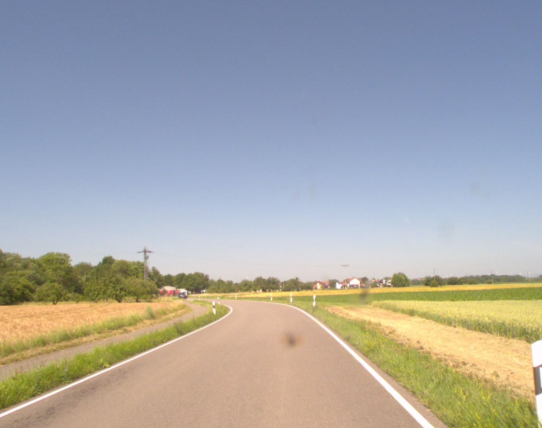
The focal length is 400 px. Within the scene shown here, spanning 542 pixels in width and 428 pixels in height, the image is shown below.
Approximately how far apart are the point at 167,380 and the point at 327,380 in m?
2.90

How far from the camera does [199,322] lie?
1963 cm

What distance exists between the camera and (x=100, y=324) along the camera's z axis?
20.2 m

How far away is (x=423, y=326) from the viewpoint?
1996 cm

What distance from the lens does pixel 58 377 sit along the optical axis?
7.37 meters

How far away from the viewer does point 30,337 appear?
48.5 feet

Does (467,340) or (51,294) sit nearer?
(467,340)

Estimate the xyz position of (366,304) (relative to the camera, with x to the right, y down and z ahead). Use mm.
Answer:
(10956, 10103, 44436)

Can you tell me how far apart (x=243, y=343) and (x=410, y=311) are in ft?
66.6

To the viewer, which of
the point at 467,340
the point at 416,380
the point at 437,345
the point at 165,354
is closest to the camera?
the point at 416,380

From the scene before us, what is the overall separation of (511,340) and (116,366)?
12.8m

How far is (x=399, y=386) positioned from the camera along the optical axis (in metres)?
5.72

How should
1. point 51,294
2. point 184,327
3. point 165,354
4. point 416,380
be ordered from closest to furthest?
point 416,380, point 165,354, point 184,327, point 51,294

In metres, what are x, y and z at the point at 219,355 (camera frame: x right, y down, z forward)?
(-1.22, 3.36, 9.30)

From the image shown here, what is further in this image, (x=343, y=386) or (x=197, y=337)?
(x=197, y=337)

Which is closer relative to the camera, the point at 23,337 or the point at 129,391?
the point at 129,391

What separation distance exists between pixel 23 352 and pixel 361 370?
11786 millimetres

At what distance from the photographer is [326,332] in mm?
12915

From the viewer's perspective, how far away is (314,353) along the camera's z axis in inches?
354

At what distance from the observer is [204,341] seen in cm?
1273

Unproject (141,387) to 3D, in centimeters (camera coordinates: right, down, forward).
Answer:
(-216, 284, 640)

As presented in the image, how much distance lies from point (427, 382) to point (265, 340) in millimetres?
7054

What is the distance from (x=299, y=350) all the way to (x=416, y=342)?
4833mm
